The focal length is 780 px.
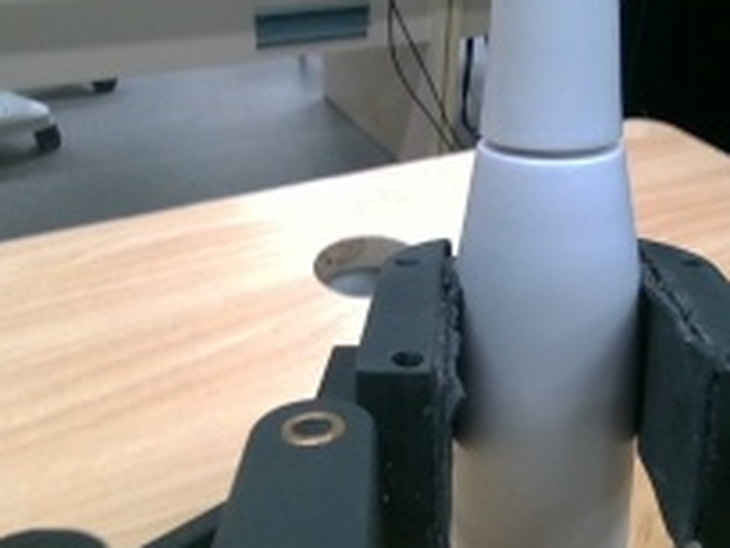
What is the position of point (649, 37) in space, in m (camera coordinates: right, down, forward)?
(0.439, -0.365, 1.139)

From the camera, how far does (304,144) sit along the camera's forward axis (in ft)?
5.587

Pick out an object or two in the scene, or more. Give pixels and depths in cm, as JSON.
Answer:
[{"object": "white tapered plastic toothbrush handle", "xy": [546, 193], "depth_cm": 8.8}]

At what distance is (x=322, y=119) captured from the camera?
5.949 ft

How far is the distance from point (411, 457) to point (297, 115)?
1795 mm

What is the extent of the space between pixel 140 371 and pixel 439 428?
227 millimetres

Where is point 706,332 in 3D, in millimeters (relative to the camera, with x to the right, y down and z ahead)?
(36, 6, 78)

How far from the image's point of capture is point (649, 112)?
1216 mm

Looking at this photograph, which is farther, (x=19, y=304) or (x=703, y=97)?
(x=703, y=97)

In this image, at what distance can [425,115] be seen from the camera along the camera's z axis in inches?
59.93

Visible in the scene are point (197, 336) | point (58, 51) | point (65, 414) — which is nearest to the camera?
point (65, 414)

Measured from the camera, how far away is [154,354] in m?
0.295

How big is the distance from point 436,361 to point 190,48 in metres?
1.269

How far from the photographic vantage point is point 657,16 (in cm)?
112.2

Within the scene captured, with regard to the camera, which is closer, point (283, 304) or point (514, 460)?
point (514, 460)

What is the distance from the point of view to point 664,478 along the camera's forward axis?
85 mm

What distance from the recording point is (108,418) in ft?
0.879

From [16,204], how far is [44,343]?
1.288 m
